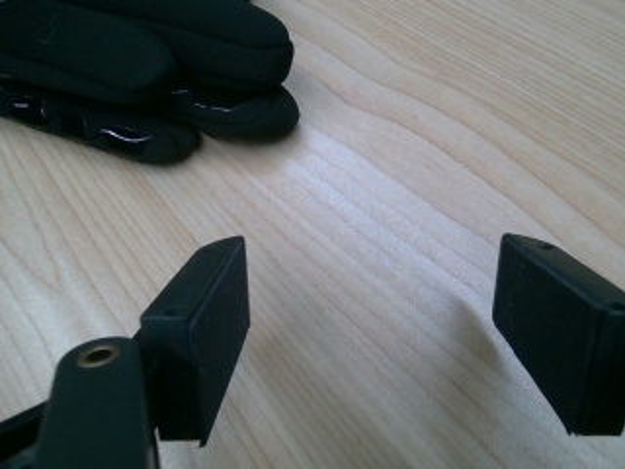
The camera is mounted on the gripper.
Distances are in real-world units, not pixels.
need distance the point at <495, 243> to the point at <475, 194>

Approximately 0.017 m

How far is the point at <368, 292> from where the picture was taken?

Approximately 0.118 m

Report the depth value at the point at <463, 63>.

Approximately 0.155 m

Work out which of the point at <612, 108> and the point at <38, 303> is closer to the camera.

The point at <38, 303>

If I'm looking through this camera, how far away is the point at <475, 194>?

Approximately 0.130 m

